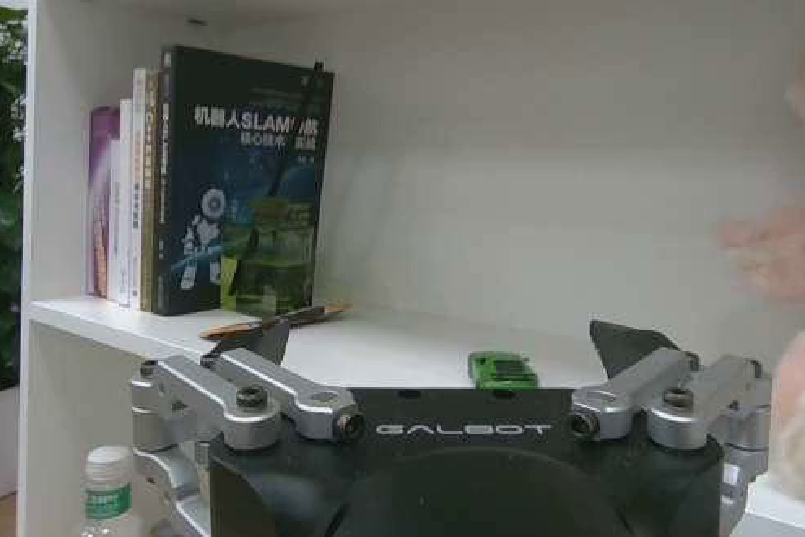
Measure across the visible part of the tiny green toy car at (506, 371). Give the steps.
Physical span ≈ 4.1 cm
Opposite edges: (469, 371), (534, 371)
Apparent span = 534 − 469 = 65 px
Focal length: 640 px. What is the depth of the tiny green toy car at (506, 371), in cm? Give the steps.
Depth = focal length × physical span ÷ apparent span = 640 × 4.1 ÷ 65 = 40.4 cm
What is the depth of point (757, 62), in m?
0.47
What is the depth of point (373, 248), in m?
0.69
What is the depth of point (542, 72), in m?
0.58
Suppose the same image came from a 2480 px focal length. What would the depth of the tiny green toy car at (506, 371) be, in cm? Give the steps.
Depth = focal length × physical span ÷ apparent span = 2480 × 4.1 ÷ 65 = 156.4 cm
